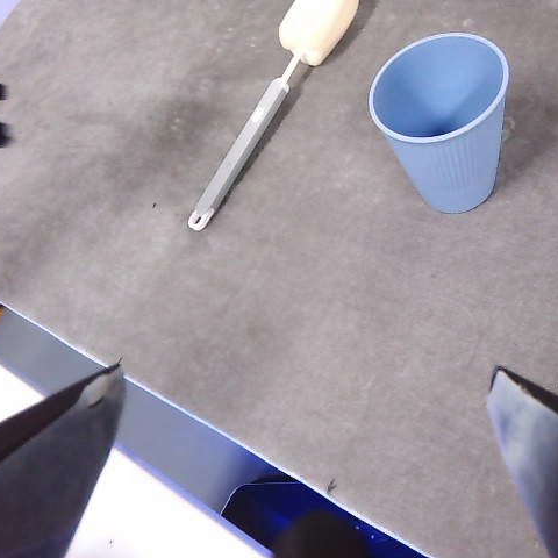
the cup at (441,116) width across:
8.1 centimetres
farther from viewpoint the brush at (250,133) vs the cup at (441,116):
The brush
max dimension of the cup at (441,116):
11.4 centimetres
